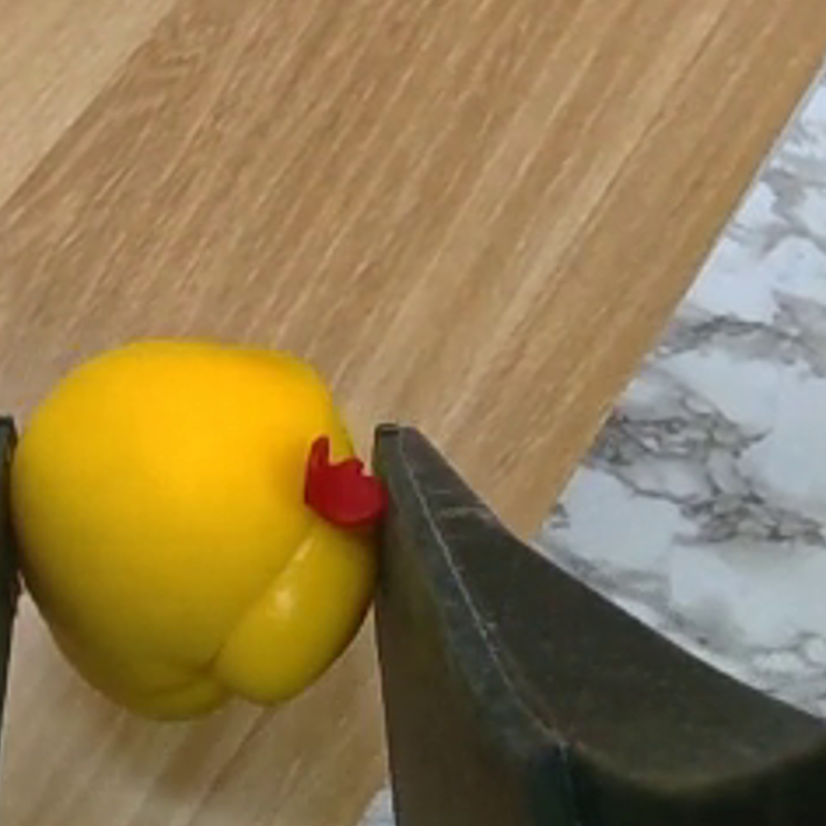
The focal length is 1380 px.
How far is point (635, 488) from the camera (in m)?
0.632
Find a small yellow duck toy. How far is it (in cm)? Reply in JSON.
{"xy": [197, 509], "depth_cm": 12.8}
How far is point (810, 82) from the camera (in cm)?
23.1
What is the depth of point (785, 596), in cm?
61.8
